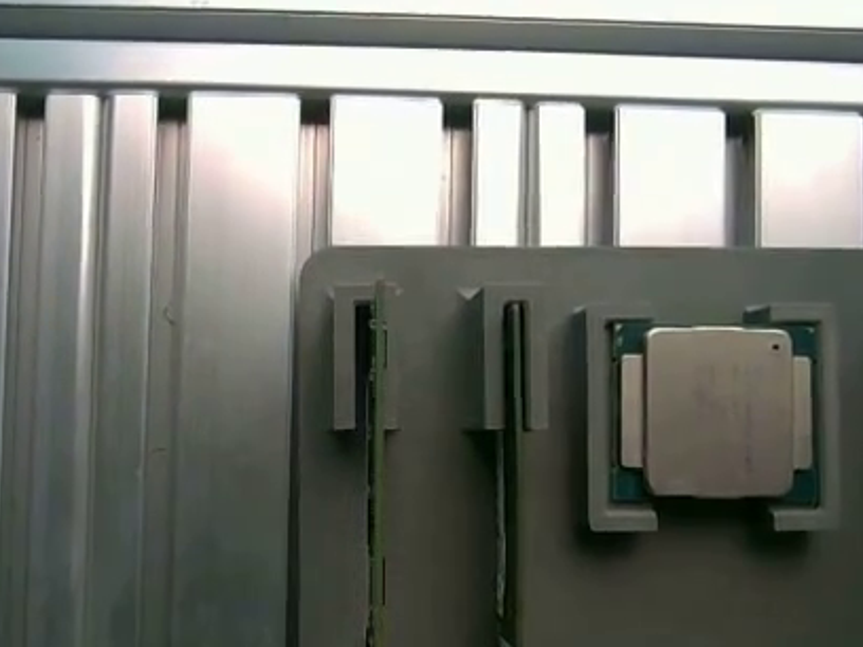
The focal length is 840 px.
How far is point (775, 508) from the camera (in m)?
0.211
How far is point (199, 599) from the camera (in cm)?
22.5
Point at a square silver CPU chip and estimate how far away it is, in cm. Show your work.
Position in the image: (713, 381)
Endpoints: (718, 328), (718, 497)
Apparent size = 497 - 328 = 169 px
Physical size ≈ 4.2 cm
Distance = focal length * physical size / apparent size = 840 * 4.2 / 169 = 20.9 cm
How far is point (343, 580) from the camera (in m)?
0.221
